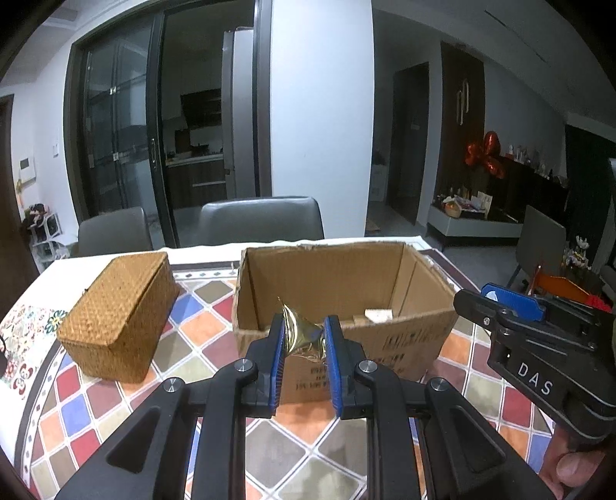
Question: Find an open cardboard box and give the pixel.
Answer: [346, 292]

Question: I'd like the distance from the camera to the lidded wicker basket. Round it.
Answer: 10 inches

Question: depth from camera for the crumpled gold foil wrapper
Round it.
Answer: 4 inches

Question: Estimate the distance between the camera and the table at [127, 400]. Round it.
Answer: 9 inches

